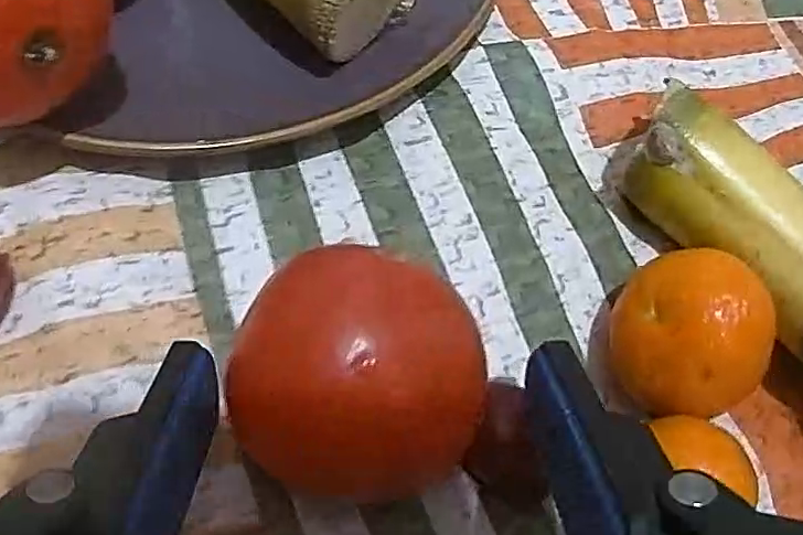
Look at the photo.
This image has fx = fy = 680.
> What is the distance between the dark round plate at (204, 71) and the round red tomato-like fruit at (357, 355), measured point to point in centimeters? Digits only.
9.2
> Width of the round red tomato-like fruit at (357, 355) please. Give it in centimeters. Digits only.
4.2
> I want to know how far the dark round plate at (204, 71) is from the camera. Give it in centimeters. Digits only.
16.4
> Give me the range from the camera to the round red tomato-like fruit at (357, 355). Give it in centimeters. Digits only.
10.2
